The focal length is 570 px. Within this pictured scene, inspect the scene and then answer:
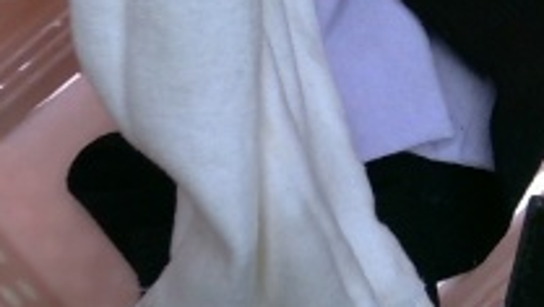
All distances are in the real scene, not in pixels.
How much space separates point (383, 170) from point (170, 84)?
0.10 metres

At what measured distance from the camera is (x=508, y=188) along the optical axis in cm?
19.2

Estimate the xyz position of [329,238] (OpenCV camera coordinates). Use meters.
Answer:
(0.015, 0.022, 0.150)

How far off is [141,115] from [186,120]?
1.1 centimetres

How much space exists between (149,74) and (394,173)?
103 mm

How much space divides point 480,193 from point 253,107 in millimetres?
106

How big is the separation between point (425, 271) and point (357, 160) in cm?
4.8

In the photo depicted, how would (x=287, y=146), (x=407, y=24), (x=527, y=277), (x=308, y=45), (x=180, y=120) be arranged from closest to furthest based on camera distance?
(x=527, y=277), (x=180, y=120), (x=287, y=146), (x=308, y=45), (x=407, y=24)

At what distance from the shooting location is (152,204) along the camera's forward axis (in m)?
0.17

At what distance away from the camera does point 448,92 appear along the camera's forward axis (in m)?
0.20

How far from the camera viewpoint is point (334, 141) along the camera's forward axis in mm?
172

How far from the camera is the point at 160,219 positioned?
0.17m

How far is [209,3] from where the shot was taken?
121 millimetres

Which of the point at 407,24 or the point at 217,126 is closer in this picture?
the point at 217,126

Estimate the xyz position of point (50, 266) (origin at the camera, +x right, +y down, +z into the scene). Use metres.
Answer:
(-0.075, 0.038, 0.181)

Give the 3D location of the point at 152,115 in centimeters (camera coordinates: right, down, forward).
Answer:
(-2.7, -0.8, 12.5)

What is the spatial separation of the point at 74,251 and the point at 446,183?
0.13m

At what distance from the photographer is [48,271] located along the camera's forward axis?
0.592ft

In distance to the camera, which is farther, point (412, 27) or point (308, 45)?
point (412, 27)

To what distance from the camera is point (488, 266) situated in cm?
20.6

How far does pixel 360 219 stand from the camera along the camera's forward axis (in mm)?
167

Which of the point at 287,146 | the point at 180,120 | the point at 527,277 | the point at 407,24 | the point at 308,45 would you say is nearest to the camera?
the point at 527,277

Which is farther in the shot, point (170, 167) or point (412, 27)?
point (412, 27)
